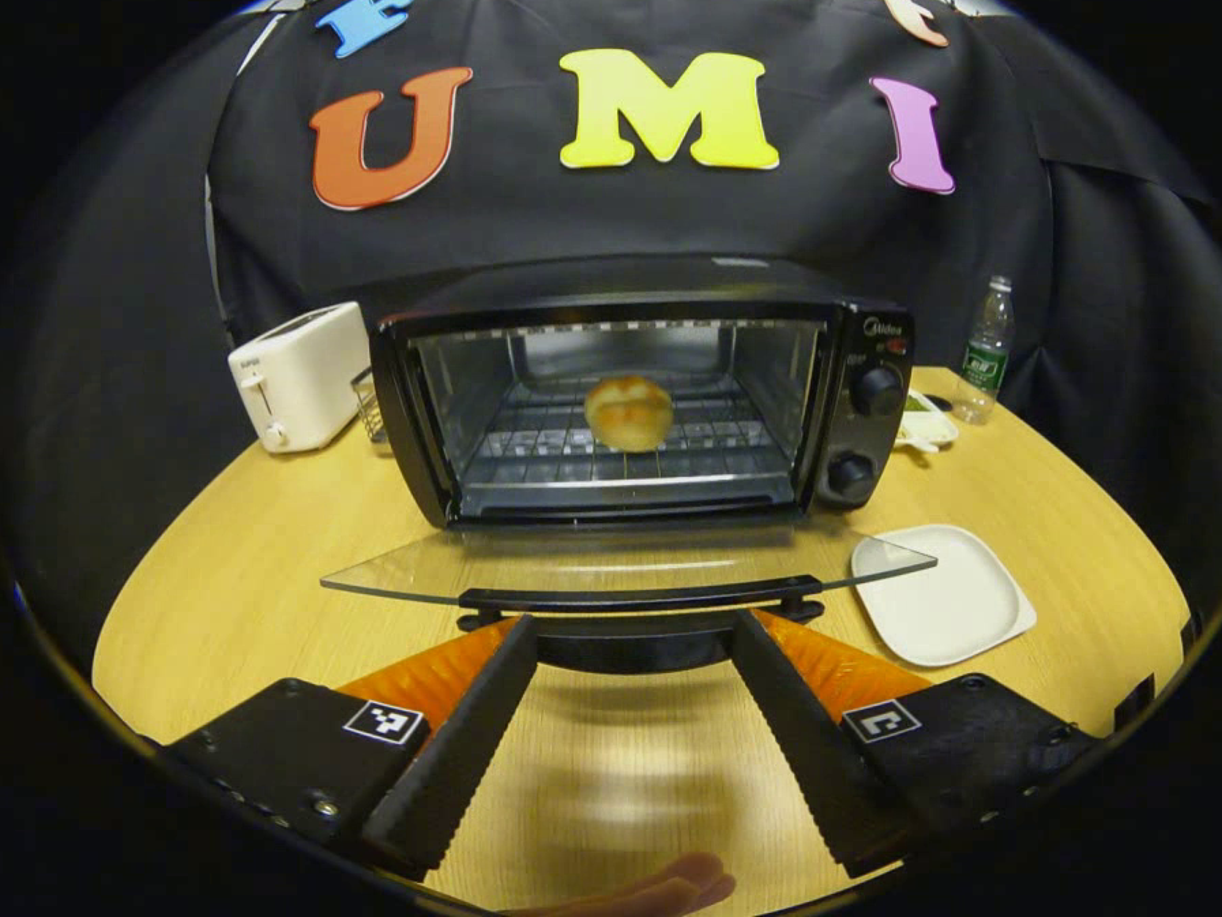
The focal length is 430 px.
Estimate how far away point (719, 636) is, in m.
0.131
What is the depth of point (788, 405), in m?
0.309
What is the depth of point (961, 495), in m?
0.351
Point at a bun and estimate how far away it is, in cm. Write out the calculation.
Pixel: (628, 413)
Opposite edges: (585, 414), (672, 414)
Apparent size = 672 - 585 = 87 px
Actual size ≈ 6.6 cm
Depth = focal length · actual size / apparent size = 430 · 6.6 / 87 = 32.6 cm
